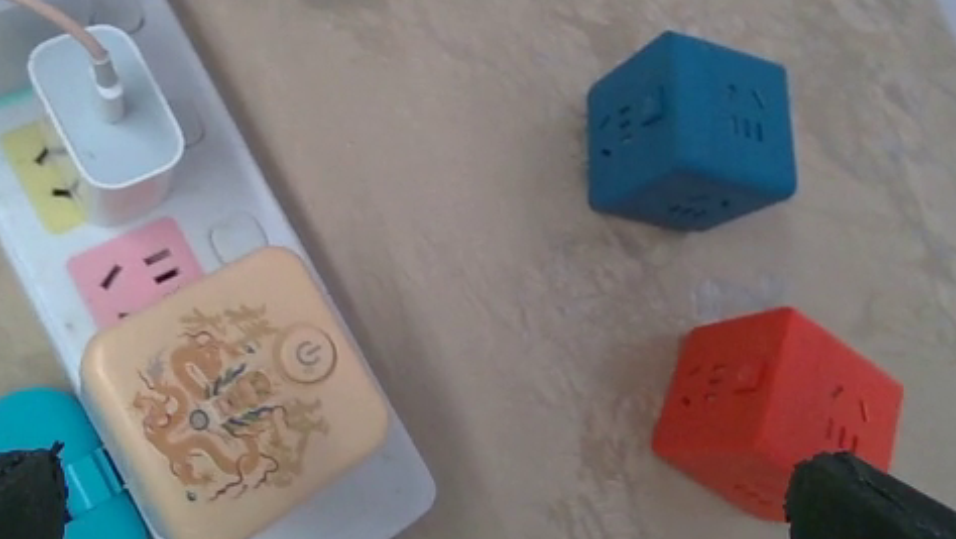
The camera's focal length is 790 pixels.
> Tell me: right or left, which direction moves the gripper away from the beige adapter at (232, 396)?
right
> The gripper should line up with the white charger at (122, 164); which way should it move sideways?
left
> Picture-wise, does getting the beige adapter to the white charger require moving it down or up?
up
